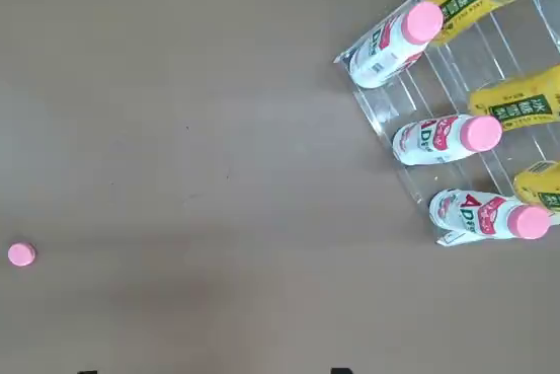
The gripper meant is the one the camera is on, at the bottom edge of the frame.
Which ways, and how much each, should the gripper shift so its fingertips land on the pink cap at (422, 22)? Right 203 mm / up 250 mm / forward 294 mm
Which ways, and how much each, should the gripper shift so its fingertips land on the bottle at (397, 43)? Right 188 mm / up 240 mm / forward 323 mm
